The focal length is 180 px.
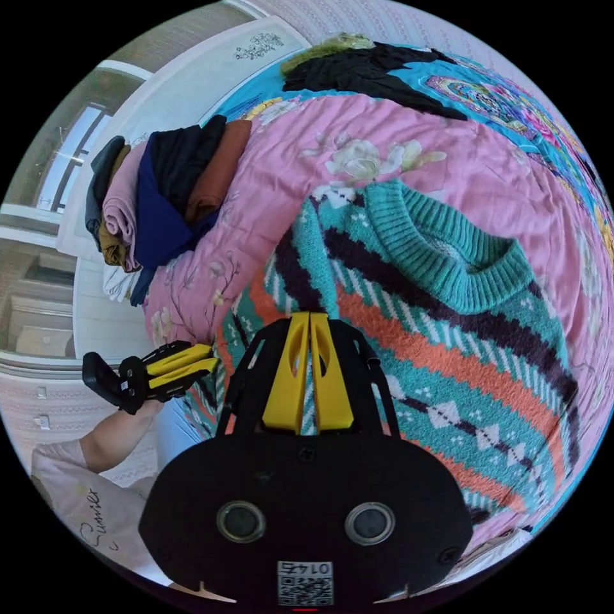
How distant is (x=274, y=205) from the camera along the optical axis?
222 mm

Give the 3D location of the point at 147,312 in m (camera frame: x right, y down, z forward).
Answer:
(-0.506, 0.012, 0.441)

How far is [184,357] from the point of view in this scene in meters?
0.199

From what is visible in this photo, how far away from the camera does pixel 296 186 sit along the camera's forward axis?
8.22 inches

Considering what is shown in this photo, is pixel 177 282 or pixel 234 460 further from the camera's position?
pixel 177 282

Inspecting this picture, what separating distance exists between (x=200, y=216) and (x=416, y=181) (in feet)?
1.064

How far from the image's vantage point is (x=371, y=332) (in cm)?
14.5

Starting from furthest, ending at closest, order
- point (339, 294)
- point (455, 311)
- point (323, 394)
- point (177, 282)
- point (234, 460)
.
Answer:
point (177, 282)
point (339, 294)
point (455, 311)
point (323, 394)
point (234, 460)

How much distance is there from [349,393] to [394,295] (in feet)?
0.321

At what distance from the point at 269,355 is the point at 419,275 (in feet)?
0.397

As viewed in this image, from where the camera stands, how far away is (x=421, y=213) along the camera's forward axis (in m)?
0.124

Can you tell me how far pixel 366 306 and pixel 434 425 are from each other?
123mm

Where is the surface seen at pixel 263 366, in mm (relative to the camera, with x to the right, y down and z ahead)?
(-20, 27, 79)

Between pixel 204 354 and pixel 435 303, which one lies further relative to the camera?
pixel 204 354

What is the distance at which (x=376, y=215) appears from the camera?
5.74 inches

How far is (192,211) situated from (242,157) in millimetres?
147

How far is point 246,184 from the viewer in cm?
25.3

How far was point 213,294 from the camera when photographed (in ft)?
0.848

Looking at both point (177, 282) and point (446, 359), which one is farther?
point (177, 282)

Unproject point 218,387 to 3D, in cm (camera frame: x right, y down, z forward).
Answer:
(-11.7, 10.5, 20.9)

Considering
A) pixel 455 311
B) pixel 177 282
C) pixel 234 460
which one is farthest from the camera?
pixel 177 282

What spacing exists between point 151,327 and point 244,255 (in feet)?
1.440

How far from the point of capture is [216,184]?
0.243 meters
